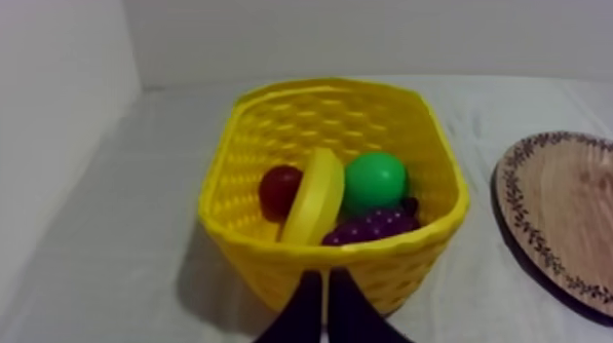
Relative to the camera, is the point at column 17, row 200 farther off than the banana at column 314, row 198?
yes

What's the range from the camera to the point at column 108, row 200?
45.1cm

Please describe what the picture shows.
A yellow basket of toy-like fruit sits on a pale surface next to a wooden-looking board with a leafy border, with dark gripper tips at the bottom edge.

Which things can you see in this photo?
There is a basket holding a banana, grapes, a red fruit and a green fruit, with a round patterned board beside it.

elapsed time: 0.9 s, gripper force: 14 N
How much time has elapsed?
The elapsed time is 0.9 s.

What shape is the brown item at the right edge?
It looks round and flat, though part of it is cut off by the edge of the photo.

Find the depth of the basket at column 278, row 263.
23.1cm

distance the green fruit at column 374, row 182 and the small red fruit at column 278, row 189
8.9cm

